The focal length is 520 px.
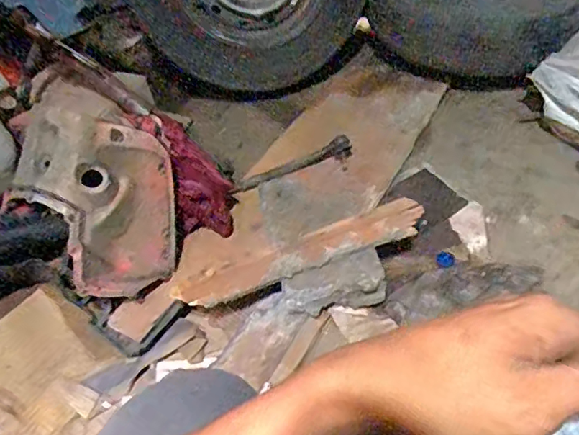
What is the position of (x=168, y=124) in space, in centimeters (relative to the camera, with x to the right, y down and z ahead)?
(-22.5, -17.4, 99.1)

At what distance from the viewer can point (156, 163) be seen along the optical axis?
86.8cm

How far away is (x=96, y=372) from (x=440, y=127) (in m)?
0.831

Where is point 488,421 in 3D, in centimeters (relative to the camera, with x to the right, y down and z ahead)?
(7.8, 8.0, 19.9)

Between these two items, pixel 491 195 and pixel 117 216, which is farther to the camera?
pixel 491 195

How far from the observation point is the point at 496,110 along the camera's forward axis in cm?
116.9

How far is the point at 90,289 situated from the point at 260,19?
2.300ft

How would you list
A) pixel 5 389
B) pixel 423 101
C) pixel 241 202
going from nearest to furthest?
pixel 5 389
pixel 241 202
pixel 423 101

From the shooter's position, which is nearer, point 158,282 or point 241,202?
point 158,282

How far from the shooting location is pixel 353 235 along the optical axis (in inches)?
33.23

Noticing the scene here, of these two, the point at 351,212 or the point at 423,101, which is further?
the point at 423,101

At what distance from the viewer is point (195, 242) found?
36.88 inches

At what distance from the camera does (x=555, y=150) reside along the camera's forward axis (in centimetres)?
106.0

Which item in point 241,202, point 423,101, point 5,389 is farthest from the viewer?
point 423,101

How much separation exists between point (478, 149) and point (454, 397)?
0.978 metres

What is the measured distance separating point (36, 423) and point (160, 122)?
0.531m

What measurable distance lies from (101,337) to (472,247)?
0.656 meters

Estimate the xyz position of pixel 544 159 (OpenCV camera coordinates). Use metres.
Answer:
(0.528, -0.120, 1.051)

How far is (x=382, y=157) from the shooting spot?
107.3 cm

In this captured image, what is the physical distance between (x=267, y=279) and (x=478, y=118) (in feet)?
2.147

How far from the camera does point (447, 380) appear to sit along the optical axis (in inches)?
8.17

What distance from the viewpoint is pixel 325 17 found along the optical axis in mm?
1217

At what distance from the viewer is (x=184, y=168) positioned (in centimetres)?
91.4
